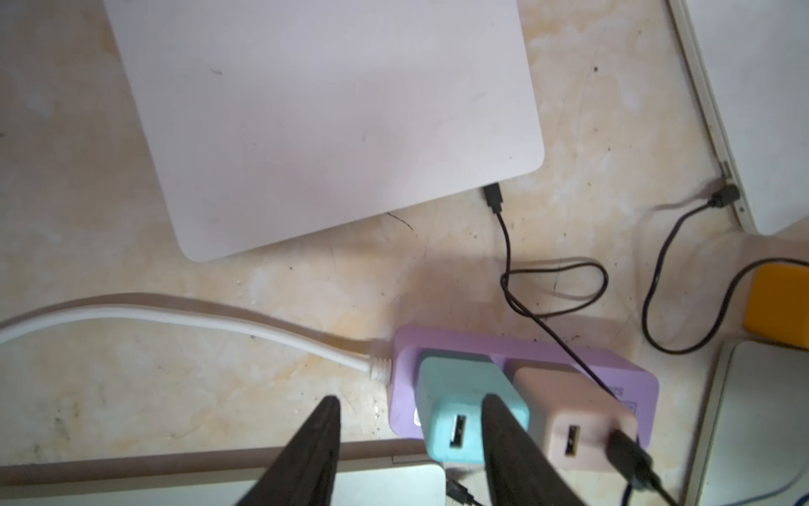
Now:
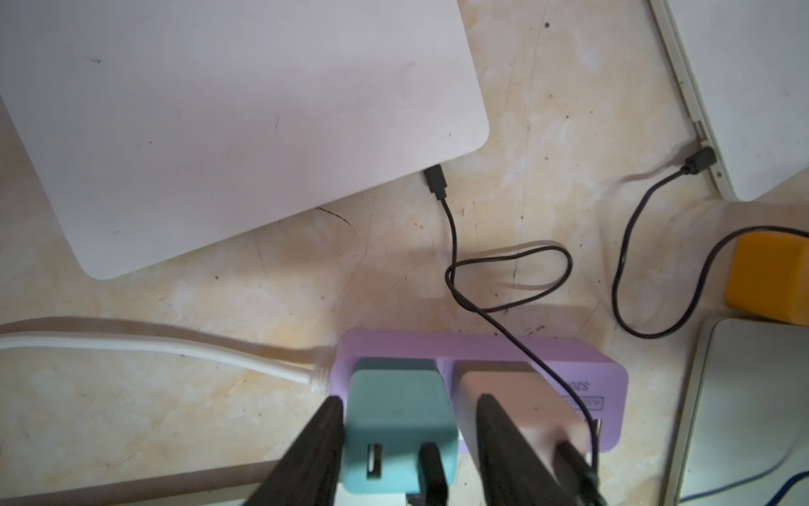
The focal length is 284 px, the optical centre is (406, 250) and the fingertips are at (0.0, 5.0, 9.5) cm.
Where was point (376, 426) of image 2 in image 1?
[463, 401]
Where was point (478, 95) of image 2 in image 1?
[537, 123]
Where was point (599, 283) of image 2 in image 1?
[630, 300]
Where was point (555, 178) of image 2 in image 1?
[595, 202]
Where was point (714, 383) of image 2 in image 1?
[733, 401]
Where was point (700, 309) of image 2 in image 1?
[721, 331]
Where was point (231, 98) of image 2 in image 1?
[329, 112]
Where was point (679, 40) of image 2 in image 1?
[710, 89]
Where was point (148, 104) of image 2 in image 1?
[258, 111]
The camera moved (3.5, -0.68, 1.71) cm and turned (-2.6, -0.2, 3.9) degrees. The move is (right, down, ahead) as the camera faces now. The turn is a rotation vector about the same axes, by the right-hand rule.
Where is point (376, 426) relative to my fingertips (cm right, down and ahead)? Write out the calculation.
Same point in image 1: (463, 401)
Lens distortion: small
Without the rotation = (463, 401) rotated by (2.6, 0.2, -3.9) degrees = (472, 381)
Shift in x = 472 − 376 = 96 px
Pixels from centre = 472 − 406 = 66 px
Depth = (focal length × move right − pixels from centre × move ahead) / shift = (284 × 3.5 − 66 × 1.71) / 96 = (994 − 112.86) / 96 = 881.14 / 96 = 9.2 cm
Right of the camera ≈ -1.0 cm
Down from the camera ≈ 5.3 cm
Offset = (right, down, depth) − fingertips = (-1.0, 5.3, 9.2) − (0.0, 5.0, 9.5) = (-1.0, 0.3, -0.3) cm
Between the fingers? yes
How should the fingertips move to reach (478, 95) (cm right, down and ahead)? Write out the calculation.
Same point in image 1: (537, 123)
Lens distortion: small
Without the rotation = (537, 123) rotated by (2.6, 0.2, -3.9) degrees = (532, 98)
Shift in x = 532 − 478 = 54 px
Pixels from centre = 532 − 406 = 126 px
Depth = (focal length × move right − pixels from centre × move ahead) / shift = (284 × 3.5 − 126 × 1.71) / 54 = (994 − 215.46) / 54 = 778.54 / 54 = 14.4 cm
Right of the camera ≈ 3.6 cm
Down from the camera ≈ -7.4 cm
Offset = (right, down, depth) − fingertips = (3.6, -7.4, 14.4) − (0.0, 5.0, 9.5) = (3.6, -12.4, 4.9) cm
Between the fingers? no
